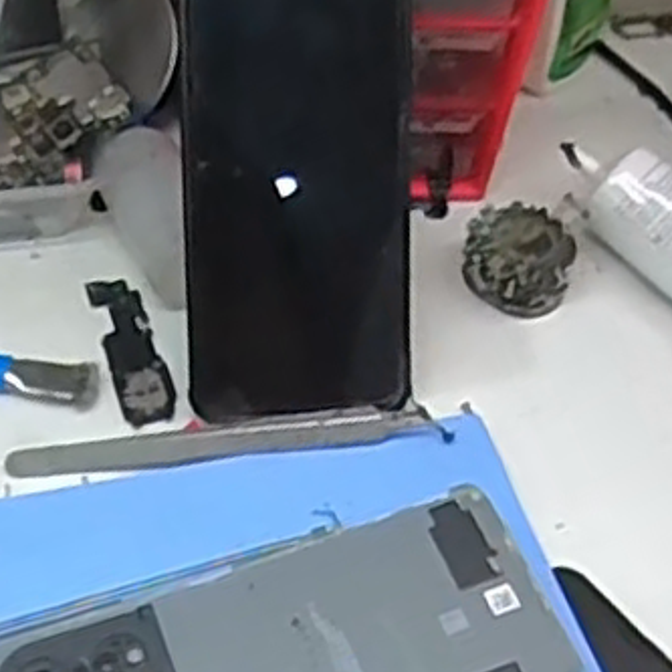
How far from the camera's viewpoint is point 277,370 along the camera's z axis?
0.43 m

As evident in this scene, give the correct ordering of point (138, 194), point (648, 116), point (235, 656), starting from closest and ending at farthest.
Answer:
point (235, 656)
point (138, 194)
point (648, 116)

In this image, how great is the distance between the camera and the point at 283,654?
35.4 centimetres

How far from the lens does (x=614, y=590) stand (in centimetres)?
40.5

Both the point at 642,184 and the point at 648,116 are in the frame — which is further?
the point at 648,116

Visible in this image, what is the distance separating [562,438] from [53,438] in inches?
7.15

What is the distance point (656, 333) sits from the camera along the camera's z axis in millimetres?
483

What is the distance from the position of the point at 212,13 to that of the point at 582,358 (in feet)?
0.61

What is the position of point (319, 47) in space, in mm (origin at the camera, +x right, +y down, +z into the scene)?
(-6, -96, 421)

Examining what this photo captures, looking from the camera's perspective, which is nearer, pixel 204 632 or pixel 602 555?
pixel 204 632

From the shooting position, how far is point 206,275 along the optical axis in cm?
42.2

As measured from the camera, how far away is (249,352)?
426 millimetres

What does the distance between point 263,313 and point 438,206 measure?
12.5cm

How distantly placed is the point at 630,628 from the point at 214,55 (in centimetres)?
23.1

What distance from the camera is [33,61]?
487 mm

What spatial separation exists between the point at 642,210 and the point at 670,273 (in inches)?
1.04

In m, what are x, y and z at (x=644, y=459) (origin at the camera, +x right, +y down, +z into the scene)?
(0.109, 0.044, 0.441)

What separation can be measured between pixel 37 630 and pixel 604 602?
0.18 metres

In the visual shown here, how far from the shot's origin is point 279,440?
0.42 meters

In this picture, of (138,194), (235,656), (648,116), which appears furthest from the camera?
(648,116)

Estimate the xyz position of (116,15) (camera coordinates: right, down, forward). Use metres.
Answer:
(-0.093, -0.134, 0.526)

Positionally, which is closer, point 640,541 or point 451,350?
point 640,541

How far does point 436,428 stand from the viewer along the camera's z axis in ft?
1.40
